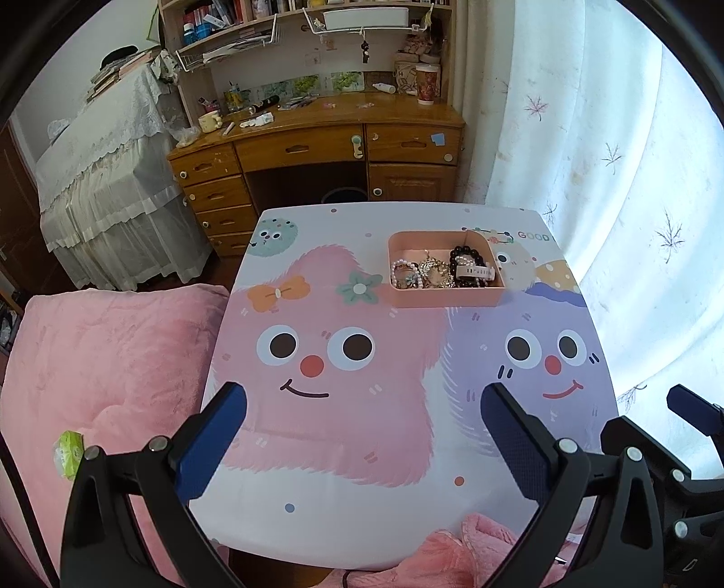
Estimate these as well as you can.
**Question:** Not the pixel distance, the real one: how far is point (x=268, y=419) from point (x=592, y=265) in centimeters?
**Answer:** The distance is about 59.9cm.

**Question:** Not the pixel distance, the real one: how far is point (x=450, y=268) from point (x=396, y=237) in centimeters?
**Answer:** The distance is about 10.6cm.

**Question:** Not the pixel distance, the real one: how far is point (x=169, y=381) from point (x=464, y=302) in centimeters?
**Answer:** The distance is about 65.5cm.

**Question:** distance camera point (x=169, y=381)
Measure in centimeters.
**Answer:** Maybe 53.3cm.

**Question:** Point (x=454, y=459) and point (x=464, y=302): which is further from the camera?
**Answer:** Point (x=464, y=302) is the farther one.

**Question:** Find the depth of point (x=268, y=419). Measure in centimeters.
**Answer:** The camera is 34.3cm from point (x=268, y=419).

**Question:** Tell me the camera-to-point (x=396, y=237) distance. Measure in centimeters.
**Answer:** That's 46.6cm.

